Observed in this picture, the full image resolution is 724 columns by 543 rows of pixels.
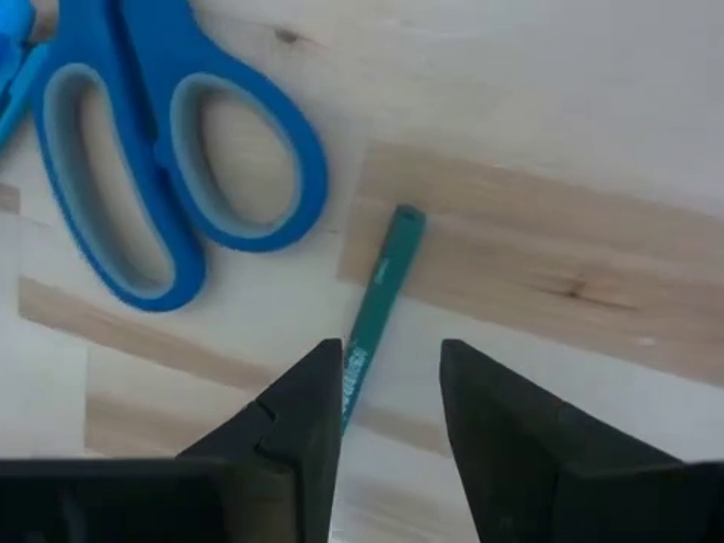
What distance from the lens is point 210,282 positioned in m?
0.139

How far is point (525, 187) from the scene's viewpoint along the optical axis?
11.8cm

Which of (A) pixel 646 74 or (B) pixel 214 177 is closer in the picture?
(A) pixel 646 74

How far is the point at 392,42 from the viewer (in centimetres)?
11.4

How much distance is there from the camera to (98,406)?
0.527 ft

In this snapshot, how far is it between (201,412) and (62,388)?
0.167 ft

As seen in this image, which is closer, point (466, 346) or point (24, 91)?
point (466, 346)

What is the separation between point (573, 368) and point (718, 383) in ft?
0.111

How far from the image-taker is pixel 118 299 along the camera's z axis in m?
0.136

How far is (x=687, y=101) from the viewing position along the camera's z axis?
10.7 cm

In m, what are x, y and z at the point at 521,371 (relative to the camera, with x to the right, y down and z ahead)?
(0.042, 0.027, 0.131)

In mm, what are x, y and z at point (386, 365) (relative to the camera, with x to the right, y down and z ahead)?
(7, 26, 138)

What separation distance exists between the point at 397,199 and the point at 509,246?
0.098 feet

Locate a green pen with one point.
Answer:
(377,302)

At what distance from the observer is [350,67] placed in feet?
0.383

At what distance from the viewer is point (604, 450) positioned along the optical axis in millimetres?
62

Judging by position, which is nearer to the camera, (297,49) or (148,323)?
(297,49)

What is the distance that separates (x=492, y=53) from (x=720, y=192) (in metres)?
0.059
